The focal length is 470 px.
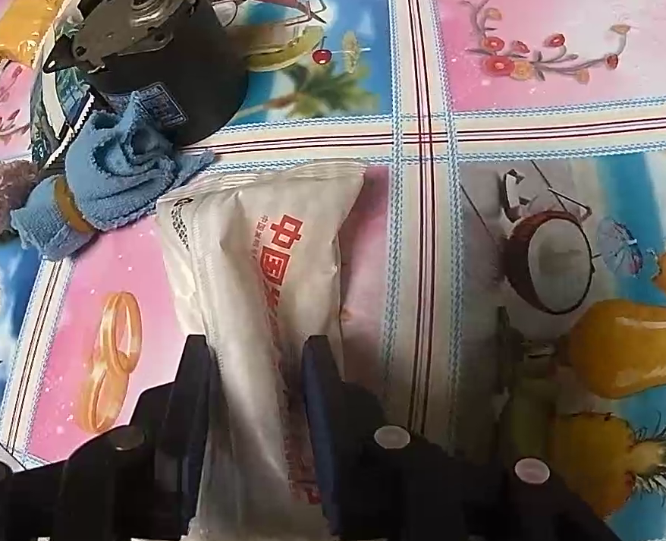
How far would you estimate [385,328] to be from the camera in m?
0.138

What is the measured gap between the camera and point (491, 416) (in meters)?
0.122

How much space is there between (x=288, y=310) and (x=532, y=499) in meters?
0.086

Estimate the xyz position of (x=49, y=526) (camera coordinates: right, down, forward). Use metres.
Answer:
(-0.047, 0.047, 0.063)

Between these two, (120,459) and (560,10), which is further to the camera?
(560,10)

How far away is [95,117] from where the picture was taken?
146 mm

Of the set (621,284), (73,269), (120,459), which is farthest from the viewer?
(73,269)

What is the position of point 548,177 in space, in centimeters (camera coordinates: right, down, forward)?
(7.3, -2.9, 14.3)

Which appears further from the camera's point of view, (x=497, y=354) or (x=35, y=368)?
(x=35, y=368)

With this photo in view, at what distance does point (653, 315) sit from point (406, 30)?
147 mm

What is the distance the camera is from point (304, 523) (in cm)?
11.7

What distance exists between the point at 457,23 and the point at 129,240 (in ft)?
0.539

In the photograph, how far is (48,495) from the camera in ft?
0.217

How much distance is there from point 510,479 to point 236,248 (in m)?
0.094

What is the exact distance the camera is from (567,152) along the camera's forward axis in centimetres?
14.3

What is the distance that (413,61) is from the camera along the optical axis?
17.4 centimetres

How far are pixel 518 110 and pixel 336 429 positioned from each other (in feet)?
0.421

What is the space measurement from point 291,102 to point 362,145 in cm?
3.8

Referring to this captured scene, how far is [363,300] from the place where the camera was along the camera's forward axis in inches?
5.62

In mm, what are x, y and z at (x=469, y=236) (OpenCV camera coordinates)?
(43, -10, 143)

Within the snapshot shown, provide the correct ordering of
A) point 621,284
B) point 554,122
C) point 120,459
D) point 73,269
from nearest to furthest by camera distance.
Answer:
point 120,459 < point 621,284 < point 554,122 < point 73,269

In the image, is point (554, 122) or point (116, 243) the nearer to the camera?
point (554, 122)

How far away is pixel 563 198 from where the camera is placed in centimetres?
13.9
